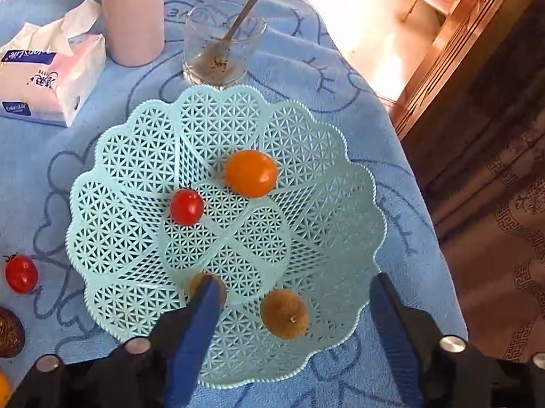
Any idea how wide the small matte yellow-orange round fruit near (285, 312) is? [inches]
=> approximately 1.1 in
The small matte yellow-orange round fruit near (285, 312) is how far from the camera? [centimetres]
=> approximately 18.3 cm
